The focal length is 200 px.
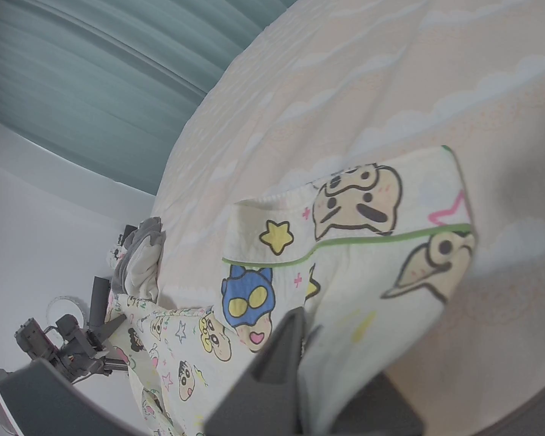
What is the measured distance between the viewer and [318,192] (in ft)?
0.40

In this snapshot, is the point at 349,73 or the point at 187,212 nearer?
the point at 349,73

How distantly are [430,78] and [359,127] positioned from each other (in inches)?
2.07

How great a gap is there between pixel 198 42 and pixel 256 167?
128.0cm

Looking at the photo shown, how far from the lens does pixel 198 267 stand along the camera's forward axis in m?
0.23

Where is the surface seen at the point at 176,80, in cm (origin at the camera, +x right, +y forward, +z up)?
(-68.0, 110.2, 89.7)

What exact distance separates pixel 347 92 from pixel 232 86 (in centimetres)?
49.1

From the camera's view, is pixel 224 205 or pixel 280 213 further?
pixel 224 205

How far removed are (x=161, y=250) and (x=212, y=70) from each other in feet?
3.84

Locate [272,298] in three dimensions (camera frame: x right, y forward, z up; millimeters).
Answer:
(-1, 127, -54)

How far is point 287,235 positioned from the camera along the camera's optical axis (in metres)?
0.13

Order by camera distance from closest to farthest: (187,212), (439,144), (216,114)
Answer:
(439,144)
(187,212)
(216,114)

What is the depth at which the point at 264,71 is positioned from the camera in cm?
32.1

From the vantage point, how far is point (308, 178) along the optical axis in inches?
4.98

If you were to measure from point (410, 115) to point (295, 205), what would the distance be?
91 mm

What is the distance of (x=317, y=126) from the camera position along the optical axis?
134 mm

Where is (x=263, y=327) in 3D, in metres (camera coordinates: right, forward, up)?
(-0.008, 0.127, -0.074)

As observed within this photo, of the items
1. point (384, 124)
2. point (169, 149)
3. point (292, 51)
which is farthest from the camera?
point (169, 149)

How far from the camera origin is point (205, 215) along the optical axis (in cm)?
25.8

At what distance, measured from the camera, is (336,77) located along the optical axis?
13.5 cm

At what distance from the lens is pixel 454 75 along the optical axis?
0.06 m

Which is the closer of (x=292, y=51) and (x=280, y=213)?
(x=280, y=213)

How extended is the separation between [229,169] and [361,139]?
0.18 metres
